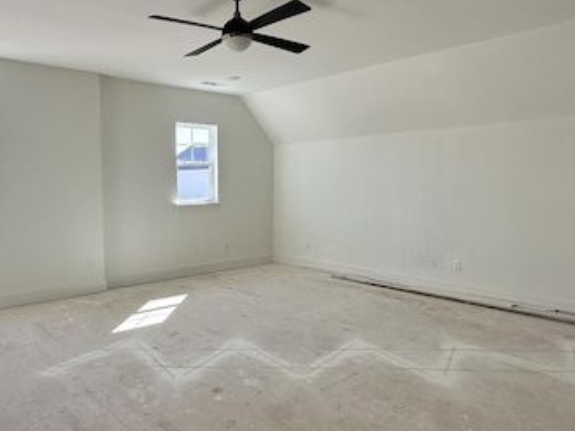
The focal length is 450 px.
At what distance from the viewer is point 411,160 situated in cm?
621

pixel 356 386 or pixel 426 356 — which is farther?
pixel 426 356

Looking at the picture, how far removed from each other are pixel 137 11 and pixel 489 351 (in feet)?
12.8

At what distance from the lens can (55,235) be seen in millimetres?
4919

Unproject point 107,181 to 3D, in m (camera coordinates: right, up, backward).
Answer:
(-2.35, 0.44, -5.49)

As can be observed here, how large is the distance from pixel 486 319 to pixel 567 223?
1.34m

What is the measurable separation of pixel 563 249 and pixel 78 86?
5664 millimetres

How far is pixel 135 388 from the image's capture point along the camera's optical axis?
9.46 feet

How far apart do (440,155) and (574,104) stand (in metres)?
1.43

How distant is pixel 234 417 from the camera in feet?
8.52

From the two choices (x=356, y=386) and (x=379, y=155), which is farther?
(x=379, y=155)

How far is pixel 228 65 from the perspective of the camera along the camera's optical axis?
200 inches

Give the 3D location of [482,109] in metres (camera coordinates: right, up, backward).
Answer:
(2.10, 1.18, -5.38)

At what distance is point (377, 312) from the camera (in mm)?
4914

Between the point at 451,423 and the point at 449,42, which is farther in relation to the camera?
the point at 449,42

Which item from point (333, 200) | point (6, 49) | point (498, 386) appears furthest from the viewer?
point (333, 200)

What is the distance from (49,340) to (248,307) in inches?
81.7

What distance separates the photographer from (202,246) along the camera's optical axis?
21.9 ft

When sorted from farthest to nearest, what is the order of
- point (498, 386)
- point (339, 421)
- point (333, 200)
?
point (333, 200) > point (498, 386) > point (339, 421)

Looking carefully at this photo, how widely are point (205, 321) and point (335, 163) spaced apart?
3.53 m

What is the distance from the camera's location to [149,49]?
4.35m

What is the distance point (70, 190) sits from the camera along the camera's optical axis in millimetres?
5034

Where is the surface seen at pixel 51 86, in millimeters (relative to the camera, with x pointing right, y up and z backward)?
(-2749, 1493, -4835)
